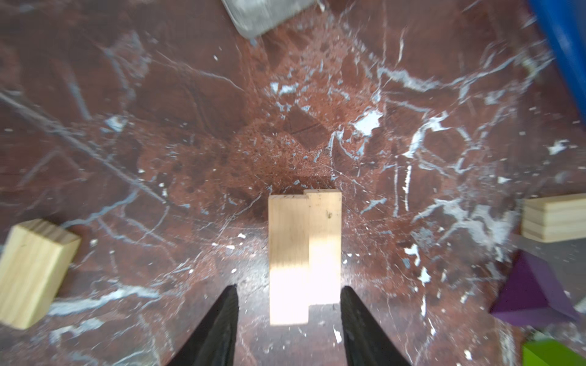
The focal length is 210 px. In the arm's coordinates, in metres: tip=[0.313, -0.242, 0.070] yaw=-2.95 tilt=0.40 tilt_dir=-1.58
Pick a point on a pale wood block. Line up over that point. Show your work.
Pale wood block: at (324, 199)
Going straight down, the gripper lands at: (285, 267)
Gap right in the image ≈ 0.027 m
Gap up in the image ≈ 0.036 m
Image right, in the arm's axes = (cos(yaw), sin(yaw)) = (cos(-2.95), sin(-2.95)) = (-0.982, -0.190)
Image up, in the arm's axes = (-sin(yaw), cos(yaw)) = (0.190, -0.982)
Move = gap right · image right + gap up · image up = 0.027 · (-0.982, -0.190) + 0.036 · (0.190, -0.982) = (-0.020, -0.040) m
Goal = tip + move = (0.313, -0.242) + (-0.020, -0.040) = (0.293, -0.282) m
Distance to move = √((-0.020)² + (-0.040)²) = 0.045 m
Already lined up (within 0.02 m)? 0.045 ≥ 0.02, so no
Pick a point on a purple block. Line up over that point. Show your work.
Purple block: at (534, 303)
Going straight down, the gripper lands at: (285, 267)
Gap right in the image ≈ 0.185 m
Gap up in the image ≈ -0.037 m
Image right, in the arm's axes = (cos(yaw), sin(yaw)) = (cos(-2.95), sin(-2.95)) = (-0.982, -0.190)
Image up, in the arm's axes = (-sin(yaw), cos(yaw)) = (0.190, -0.982)
Move = gap right · image right + gap up · image up = 0.185 · (-0.982, -0.190) + (-0.037) · (0.190, -0.982) = (-0.189, 0.001) m
Goal = tip + move = (0.313, -0.242) + (-0.189, 0.001) = (0.124, -0.241) m
Distance to move = √((-0.189)² + 0.001²) = 0.189 m
Already lined up (within 0.02 m)? 0.189 ≥ 0.02, so no
